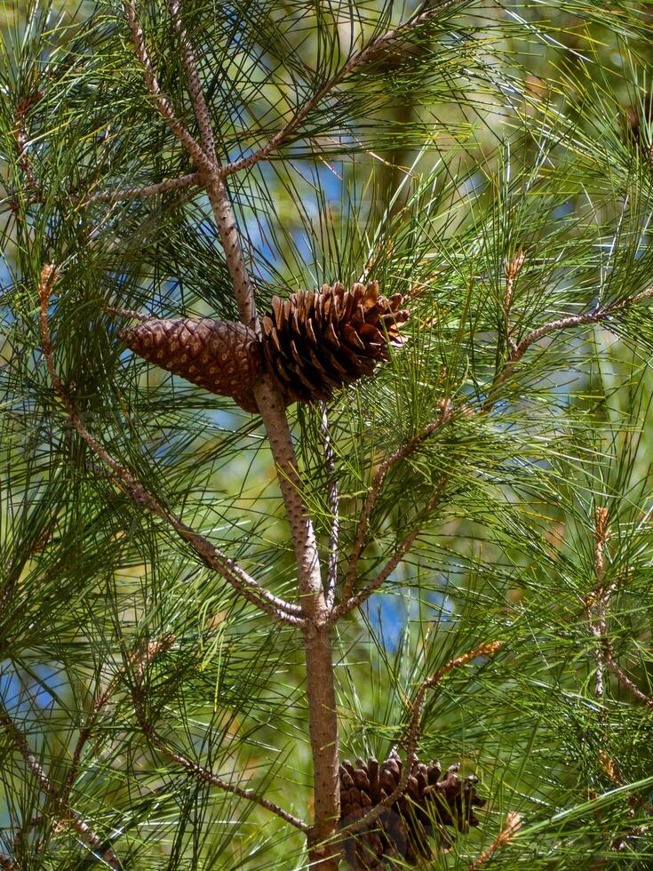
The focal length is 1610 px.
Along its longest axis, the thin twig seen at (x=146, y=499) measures 26 centimetres.
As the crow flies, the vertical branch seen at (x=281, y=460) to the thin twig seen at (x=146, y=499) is 9 centimetres.
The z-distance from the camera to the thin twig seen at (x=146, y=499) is 99 centimetres.
